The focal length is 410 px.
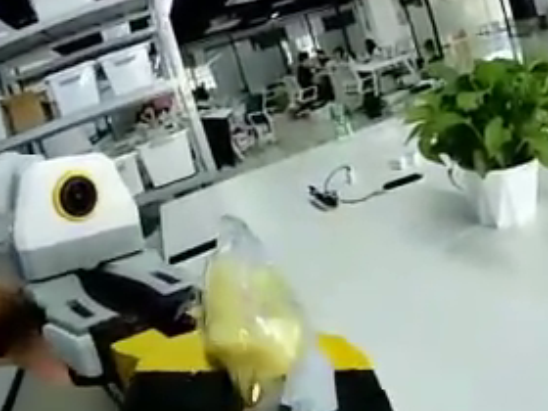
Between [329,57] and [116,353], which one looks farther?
[329,57]

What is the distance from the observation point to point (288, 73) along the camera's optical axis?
18.595 feet

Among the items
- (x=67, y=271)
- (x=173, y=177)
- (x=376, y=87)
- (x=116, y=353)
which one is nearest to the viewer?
(x=116, y=353)

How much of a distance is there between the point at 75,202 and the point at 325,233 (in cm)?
80.9

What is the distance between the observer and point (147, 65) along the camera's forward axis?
209.1 cm

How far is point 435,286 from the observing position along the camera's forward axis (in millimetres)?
639

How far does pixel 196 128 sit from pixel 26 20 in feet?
10.790

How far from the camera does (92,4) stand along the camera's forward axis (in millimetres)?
1885

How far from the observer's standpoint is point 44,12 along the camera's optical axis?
1.998m

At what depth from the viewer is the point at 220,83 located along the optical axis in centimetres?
545.3

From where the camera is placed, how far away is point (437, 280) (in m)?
0.653

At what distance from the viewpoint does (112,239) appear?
217mm

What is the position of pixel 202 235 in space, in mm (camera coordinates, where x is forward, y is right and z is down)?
(1204, -209, 91)

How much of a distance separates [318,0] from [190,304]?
607.6cm

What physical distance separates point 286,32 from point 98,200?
5.882 m

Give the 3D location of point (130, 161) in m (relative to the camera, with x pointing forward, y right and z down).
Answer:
(2.090, -0.762, -0.222)

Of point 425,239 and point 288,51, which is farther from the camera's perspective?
point 288,51

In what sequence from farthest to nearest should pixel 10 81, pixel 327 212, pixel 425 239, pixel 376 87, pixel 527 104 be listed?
pixel 376 87 > pixel 10 81 > pixel 327 212 > pixel 425 239 > pixel 527 104

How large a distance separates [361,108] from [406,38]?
48.79 inches

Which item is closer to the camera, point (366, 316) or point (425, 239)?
point (366, 316)

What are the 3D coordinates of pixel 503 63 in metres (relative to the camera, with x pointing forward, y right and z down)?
(0.607, 0.404, -0.232)

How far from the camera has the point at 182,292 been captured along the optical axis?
0.192 meters

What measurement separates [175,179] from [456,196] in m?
1.618
